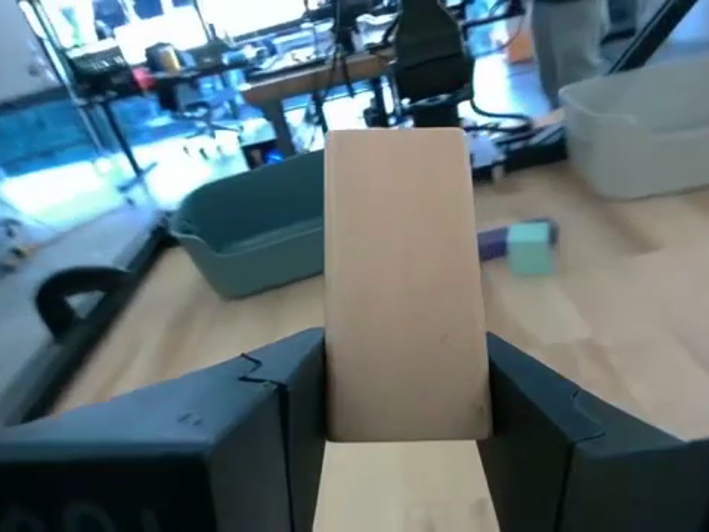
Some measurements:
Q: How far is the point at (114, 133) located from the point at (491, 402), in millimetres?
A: Somewhere around 4459 mm.
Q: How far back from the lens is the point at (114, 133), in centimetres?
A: It's 391.1 cm away.
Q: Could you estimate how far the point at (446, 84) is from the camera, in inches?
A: That's 20.0 in.
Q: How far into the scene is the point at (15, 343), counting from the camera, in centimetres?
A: About 229.9 cm from the camera.
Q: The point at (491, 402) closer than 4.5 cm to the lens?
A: no
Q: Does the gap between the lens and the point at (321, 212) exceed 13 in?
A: yes
